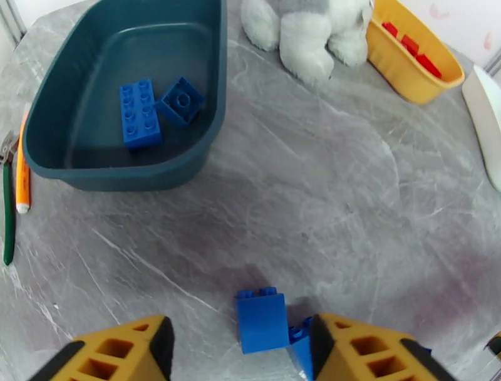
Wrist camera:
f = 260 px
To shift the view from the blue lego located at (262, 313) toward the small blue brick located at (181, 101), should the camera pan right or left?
left
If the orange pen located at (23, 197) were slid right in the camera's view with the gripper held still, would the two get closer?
yes
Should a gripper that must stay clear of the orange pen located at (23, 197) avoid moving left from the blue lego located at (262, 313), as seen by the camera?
yes
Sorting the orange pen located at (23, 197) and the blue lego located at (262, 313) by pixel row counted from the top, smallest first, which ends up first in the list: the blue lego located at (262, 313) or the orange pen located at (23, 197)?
the orange pen
